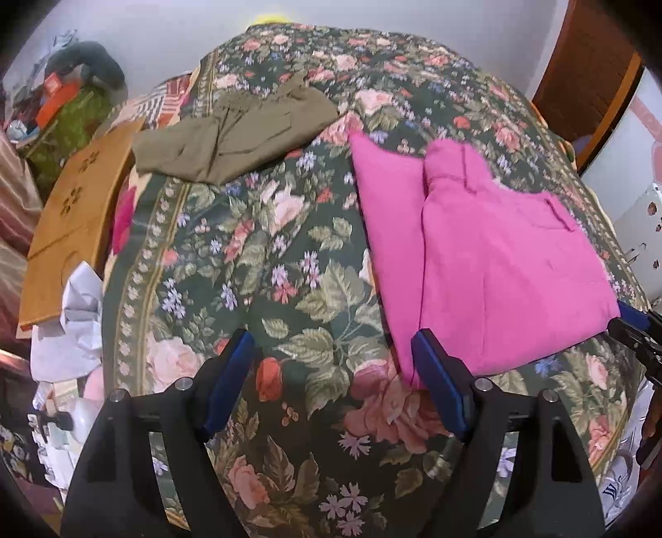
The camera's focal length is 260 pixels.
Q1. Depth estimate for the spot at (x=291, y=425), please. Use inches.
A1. The spot at (x=291, y=425) appears at a camera distance of 4.3in.

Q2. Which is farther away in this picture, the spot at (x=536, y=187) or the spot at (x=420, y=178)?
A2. From the camera's viewpoint, the farther of the spot at (x=536, y=187) and the spot at (x=420, y=178) is the spot at (x=536, y=187).

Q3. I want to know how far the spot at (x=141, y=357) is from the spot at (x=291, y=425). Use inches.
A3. The spot at (x=141, y=357) and the spot at (x=291, y=425) are 6.4in apart.

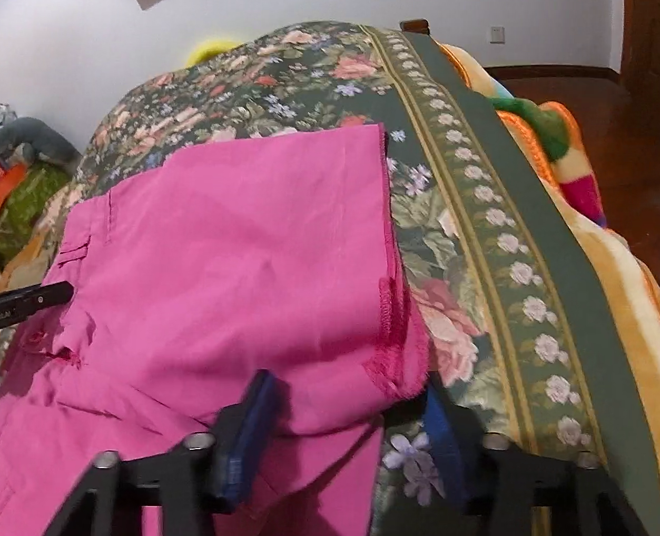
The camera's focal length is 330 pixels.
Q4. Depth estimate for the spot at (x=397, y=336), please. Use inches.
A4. The spot at (x=397, y=336) appears at a camera distance of 4.4in.

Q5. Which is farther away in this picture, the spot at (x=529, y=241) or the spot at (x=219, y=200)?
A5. From the camera's viewpoint, the farther of the spot at (x=529, y=241) and the spot at (x=219, y=200) is the spot at (x=219, y=200).

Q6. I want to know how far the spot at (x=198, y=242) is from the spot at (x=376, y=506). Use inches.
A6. The spot at (x=198, y=242) and the spot at (x=376, y=506) are 6.5in apart.

